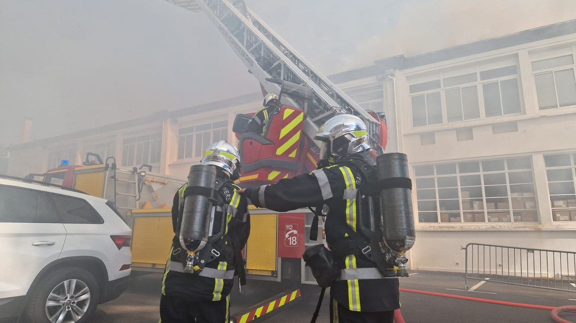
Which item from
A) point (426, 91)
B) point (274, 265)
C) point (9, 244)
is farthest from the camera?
point (426, 91)

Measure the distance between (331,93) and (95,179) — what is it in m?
4.10

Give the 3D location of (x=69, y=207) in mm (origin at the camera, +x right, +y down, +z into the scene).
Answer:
(-2248, 469, 3510)

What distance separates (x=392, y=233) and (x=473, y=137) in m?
8.79

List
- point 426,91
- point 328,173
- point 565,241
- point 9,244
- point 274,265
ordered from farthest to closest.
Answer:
point 426,91 > point 565,241 > point 274,265 > point 9,244 > point 328,173

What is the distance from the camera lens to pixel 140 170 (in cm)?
630

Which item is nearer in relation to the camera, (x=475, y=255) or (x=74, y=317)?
(x=74, y=317)

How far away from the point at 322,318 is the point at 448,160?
7.05 metres

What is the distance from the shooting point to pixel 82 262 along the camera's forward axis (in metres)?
3.43

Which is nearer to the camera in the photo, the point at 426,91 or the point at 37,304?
the point at 37,304

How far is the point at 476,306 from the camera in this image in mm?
4793

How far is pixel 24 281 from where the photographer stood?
2877 millimetres

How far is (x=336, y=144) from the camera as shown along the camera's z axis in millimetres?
2184

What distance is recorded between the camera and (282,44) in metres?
5.34

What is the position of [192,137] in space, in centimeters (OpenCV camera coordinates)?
(-372, -94, 1331)

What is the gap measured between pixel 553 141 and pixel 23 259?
1038 centimetres

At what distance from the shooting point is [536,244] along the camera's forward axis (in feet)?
27.2

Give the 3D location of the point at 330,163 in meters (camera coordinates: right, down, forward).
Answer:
(0.28, 0.01, 2.19)

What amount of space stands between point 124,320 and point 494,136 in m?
9.25

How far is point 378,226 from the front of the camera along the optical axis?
6.09 ft

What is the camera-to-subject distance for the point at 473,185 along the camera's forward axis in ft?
30.5

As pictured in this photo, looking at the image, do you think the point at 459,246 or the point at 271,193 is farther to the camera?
the point at 459,246

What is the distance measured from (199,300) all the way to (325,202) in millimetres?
987
